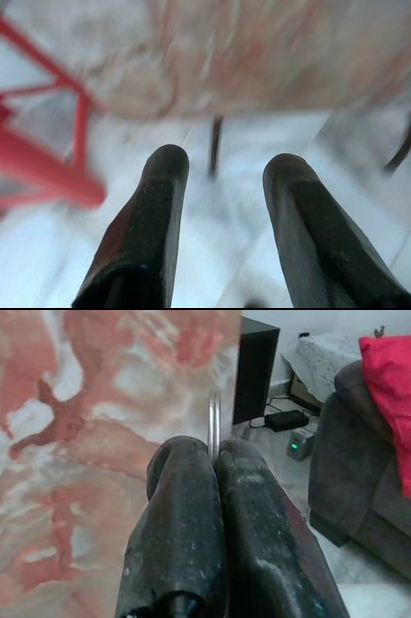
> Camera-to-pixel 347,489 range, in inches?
34.4 inches
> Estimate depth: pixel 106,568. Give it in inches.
13.3 inches
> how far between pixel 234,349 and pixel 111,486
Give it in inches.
6.2 inches
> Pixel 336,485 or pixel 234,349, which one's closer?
Pixel 234,349
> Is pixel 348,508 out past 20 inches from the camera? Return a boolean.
True
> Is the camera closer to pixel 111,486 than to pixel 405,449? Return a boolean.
True
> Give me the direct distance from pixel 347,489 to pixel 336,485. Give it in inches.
1.2 inches
